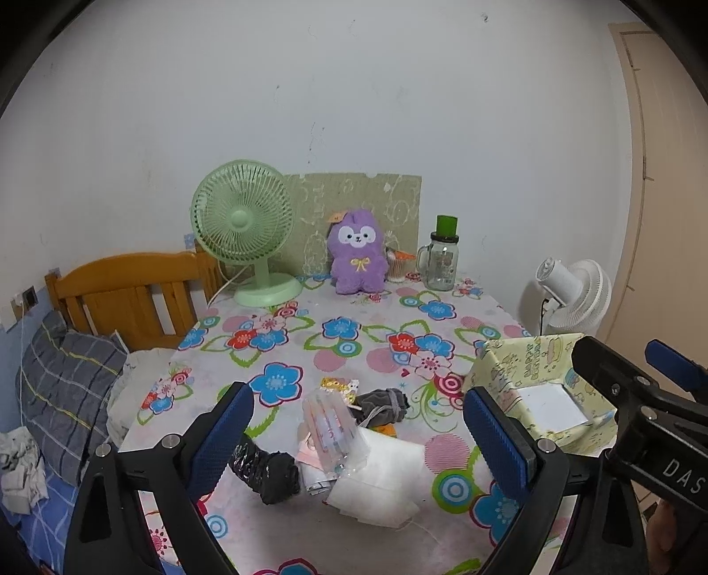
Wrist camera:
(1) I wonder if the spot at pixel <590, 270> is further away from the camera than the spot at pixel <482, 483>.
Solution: Yes
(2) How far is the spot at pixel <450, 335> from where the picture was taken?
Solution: 0.500 metres
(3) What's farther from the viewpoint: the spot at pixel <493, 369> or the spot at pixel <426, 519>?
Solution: The spot at pixel <493, 369>
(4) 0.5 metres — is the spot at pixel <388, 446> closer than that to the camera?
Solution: Yes
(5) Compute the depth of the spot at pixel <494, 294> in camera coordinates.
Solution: 0.872 metres
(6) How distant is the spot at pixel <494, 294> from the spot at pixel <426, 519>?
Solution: 0.828 metres
